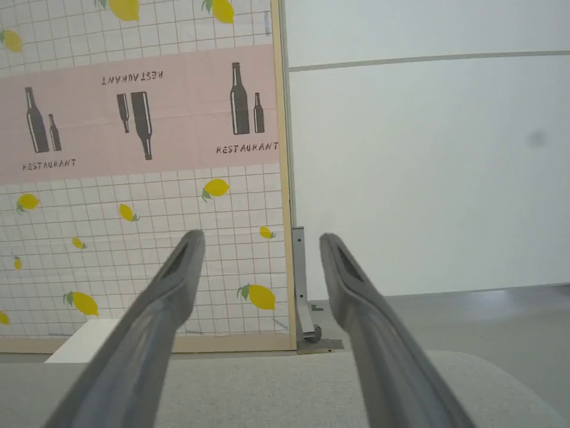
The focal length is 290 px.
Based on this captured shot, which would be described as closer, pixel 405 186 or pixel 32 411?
pixel 32 411

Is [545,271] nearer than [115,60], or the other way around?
[115,60]

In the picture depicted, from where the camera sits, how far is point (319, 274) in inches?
42.40

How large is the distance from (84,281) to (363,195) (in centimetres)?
95.9

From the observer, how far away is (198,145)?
0.80 metres

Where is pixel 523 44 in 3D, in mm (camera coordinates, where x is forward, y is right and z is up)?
(930, 718, 511)

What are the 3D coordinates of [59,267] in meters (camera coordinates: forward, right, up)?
(0.865, -0.725, -0.174)

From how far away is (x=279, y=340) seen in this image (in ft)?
3.08

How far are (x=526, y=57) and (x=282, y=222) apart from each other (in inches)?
35.25

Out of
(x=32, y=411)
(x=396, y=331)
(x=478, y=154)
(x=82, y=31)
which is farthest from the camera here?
(x=478, y=154)

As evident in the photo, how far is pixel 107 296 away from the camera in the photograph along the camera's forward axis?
35.18 inches

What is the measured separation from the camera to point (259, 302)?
906mm

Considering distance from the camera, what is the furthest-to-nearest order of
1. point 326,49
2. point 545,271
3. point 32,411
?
point 545,271 > point 326,49 > point 32,411

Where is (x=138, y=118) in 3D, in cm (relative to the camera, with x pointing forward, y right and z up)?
(77.3, -40.6, 26.5)

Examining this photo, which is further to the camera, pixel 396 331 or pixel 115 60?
pixel 115 60

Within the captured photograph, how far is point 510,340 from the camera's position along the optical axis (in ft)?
3.22

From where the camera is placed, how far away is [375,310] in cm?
7.7

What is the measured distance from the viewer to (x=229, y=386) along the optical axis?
37.7 centimetres

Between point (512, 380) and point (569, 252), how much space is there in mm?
974

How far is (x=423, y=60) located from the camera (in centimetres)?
93.1

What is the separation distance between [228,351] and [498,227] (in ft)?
3.27

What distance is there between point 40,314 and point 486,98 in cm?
161.6

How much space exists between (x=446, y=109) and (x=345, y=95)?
319mm
